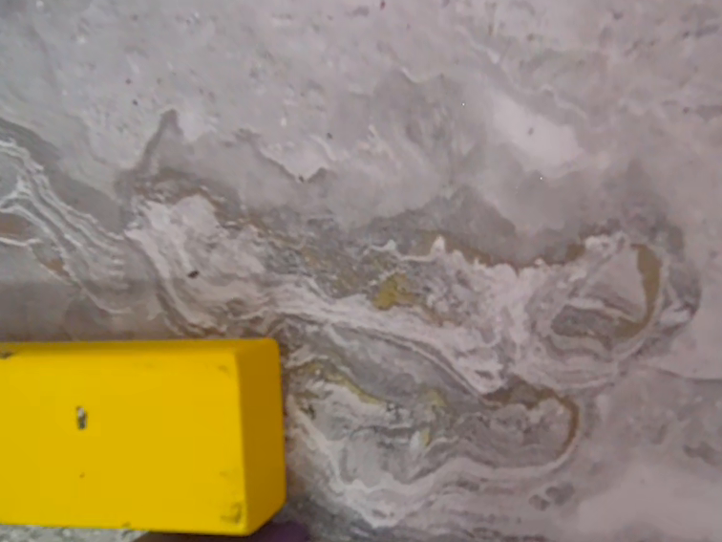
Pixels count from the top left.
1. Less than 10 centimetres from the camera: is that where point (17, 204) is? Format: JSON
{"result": false}
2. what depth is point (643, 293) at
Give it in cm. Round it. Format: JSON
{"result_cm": 10}
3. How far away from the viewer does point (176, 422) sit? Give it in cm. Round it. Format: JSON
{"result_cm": 11}
